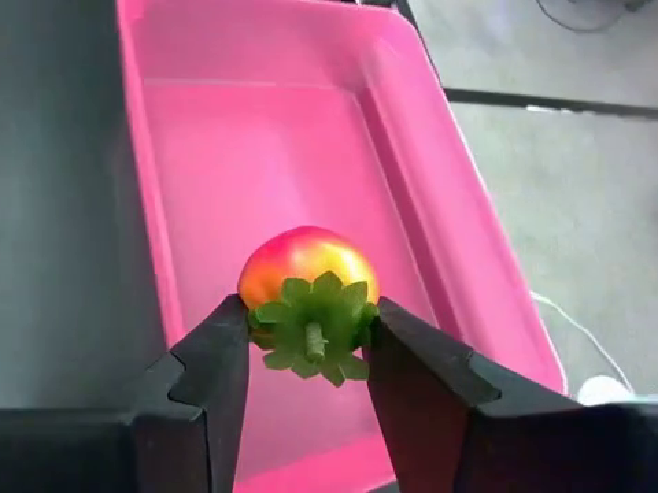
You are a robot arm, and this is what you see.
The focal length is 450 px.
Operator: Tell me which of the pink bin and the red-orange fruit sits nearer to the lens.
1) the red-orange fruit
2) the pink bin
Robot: 1
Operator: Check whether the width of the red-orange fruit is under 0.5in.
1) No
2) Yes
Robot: 1
